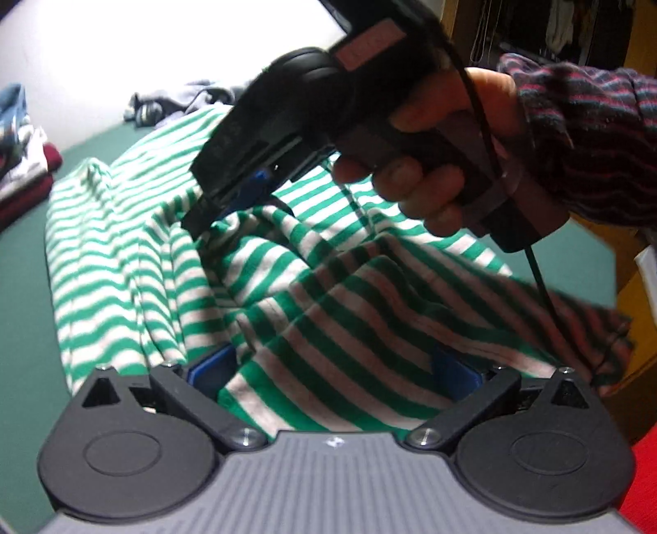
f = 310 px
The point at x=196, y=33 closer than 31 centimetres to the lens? No
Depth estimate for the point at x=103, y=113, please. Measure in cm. 40.6
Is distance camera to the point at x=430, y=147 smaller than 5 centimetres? No
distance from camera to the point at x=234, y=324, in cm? 17.1
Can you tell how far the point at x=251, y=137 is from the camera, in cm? 11.5
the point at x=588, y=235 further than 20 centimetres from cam Yes
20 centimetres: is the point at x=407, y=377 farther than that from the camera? No
